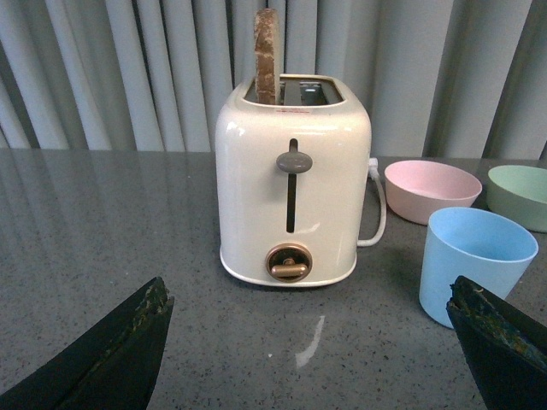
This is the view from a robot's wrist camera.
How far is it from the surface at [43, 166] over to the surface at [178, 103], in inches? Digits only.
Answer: 9.8
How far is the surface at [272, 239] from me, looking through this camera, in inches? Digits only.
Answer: 10.8
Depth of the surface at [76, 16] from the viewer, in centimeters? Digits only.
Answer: 52.5
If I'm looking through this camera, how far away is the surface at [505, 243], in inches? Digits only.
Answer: 10.9
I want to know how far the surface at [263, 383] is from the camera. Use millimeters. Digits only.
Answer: 235
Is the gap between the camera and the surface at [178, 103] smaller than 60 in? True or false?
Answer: True
